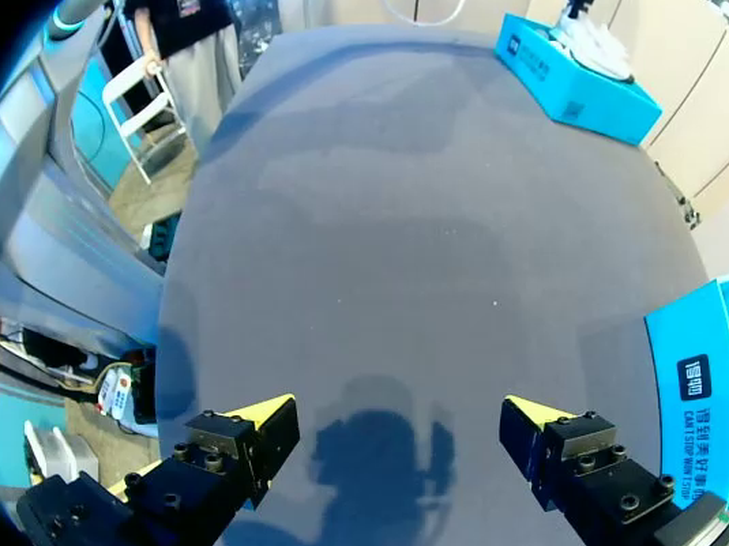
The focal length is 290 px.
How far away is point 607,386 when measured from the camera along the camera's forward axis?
0.224m

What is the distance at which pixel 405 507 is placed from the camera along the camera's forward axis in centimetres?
19.9

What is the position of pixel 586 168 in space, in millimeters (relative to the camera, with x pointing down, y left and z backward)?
(-197, -377, -366)

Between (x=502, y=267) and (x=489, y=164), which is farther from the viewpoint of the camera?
(x=489, y=164)

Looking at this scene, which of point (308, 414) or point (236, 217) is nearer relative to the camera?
point (308, 414)

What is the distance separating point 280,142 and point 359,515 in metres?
0.491

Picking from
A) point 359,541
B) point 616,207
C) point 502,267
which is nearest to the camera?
point 359,541

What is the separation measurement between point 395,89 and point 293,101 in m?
0.189

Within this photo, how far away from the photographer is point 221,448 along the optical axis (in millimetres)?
64

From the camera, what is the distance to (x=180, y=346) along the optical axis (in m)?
0.278

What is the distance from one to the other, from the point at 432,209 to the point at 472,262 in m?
0.081

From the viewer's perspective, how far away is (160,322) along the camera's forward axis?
0.291 meters

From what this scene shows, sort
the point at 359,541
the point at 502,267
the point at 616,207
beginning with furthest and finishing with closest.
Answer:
the point at 616,207
the point at 502,267
the point at 359,541

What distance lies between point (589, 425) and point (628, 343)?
0.327 meters

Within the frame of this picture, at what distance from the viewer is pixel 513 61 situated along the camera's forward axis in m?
0.497

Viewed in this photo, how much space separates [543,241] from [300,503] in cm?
40.3

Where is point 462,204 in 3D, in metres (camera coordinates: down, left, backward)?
(-0.086, -0.119, -0.332)

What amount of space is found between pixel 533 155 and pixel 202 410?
1.865 feet

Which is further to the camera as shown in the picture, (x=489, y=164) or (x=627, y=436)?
(x=489, y=164)

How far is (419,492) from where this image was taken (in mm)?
205

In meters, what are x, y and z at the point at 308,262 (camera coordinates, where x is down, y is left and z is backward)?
(-0.012, 0.061, -0.310)

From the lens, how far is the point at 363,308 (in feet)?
0.933

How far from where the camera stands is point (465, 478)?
0.677 feet
